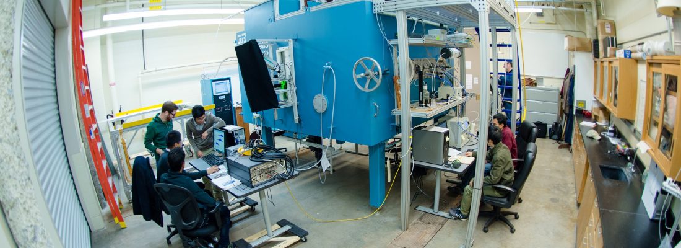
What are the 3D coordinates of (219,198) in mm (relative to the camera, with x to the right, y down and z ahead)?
(-1560, 961, 4230)

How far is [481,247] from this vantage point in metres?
3.34

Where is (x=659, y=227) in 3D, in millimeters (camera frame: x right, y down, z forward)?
(2104, 681, 2168)

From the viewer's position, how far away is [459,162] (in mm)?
3727

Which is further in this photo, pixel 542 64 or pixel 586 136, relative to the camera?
pixel 542 64

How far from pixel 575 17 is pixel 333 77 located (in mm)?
6765

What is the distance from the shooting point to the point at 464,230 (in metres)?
3.63

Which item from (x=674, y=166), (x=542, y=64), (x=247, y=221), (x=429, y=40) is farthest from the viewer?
(x=542, y=64)

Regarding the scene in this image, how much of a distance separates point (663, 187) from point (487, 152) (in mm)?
2360

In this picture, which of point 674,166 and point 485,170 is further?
point 485,170

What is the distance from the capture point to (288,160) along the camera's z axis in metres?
3.33

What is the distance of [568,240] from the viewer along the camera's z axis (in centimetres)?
339

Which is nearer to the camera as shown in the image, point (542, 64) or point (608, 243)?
point (608, 243)

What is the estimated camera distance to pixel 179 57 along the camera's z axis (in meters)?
7.57

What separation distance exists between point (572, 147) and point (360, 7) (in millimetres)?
5043

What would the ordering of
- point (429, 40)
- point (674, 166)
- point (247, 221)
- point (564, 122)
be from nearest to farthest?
point (674, 166) < point (429, 40) < point (247, 221) < point (564, 122)

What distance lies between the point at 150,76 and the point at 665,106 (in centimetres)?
801

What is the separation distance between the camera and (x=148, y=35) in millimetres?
7066

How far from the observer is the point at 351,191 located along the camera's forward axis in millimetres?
4781

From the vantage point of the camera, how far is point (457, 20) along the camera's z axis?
4531 mm

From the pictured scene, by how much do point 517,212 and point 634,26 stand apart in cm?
250

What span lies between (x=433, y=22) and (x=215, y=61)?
5.66 meters

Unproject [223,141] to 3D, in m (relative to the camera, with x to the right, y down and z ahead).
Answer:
(-1.40, 0.20, 3.92)
